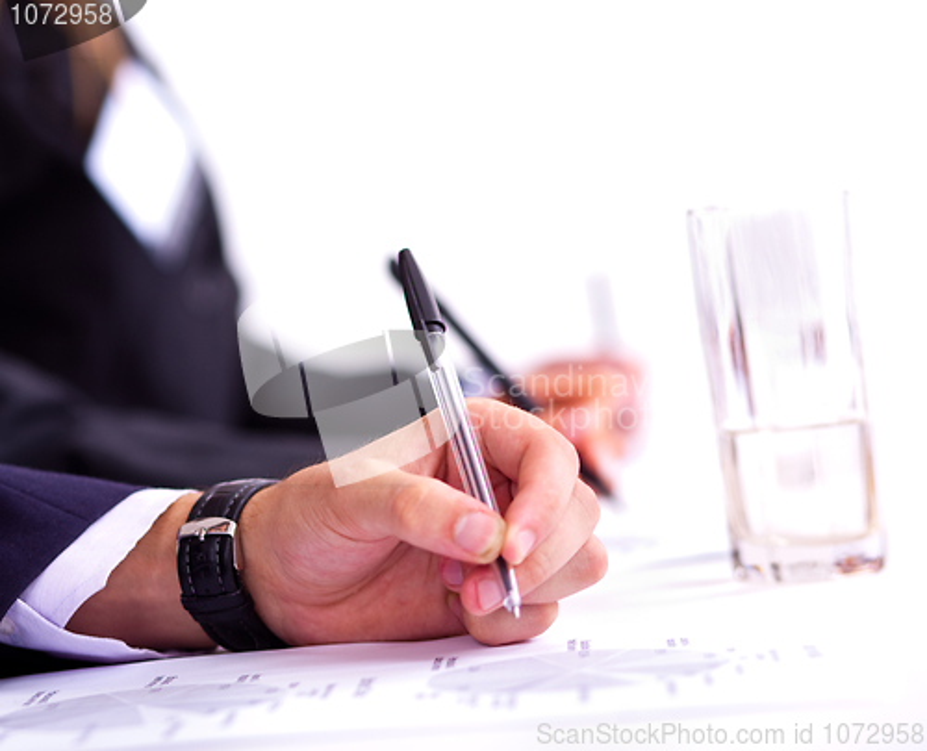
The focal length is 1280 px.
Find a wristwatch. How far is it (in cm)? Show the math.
Location: (219, 570)
Edges: (210, 488), (230, 649)
Size in the image = √((230 - 210)² + (649 - 488)²) = 162 px
Real size ≈ 6.0 cm
Depth = focal length · real size / size in the image = 1280 · 6.0 / 162 = 47.4 cm
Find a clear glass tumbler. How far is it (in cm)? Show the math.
Location: (788, 388)
Edges: (762, 210), (814, 577)
Size in the image = √((814 - 762)² + (577 - 210)²) = 371 px
Real size ≈ 14.3 cm
Depth = focal length · real size / size in the image = 1280 · 14.3 / 371 = 49.3 cm
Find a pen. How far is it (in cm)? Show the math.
Location: (451, 403)
Edges: (403, 251), (518, 614)
Size in the image = √((518 - 403)² + (614 - 251)²) = 381 px
Real size ≈ 12.6 cm
Depth = focal length · real size / size in the image = 1280 · 12.6 / 381 = 42.3 cm
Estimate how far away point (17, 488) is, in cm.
48.2
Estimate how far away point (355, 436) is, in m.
0.440
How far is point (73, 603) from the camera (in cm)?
47.6
